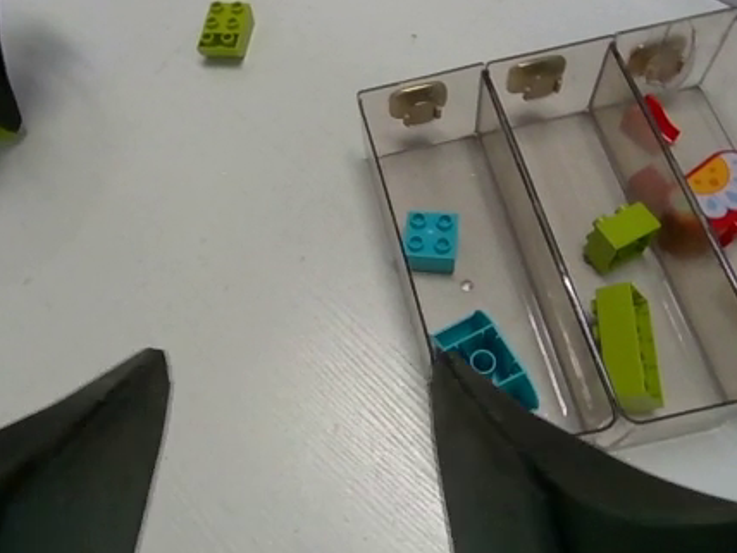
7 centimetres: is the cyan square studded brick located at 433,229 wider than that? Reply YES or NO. NO.
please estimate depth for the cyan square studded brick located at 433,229 Approx. 16.2 inches.
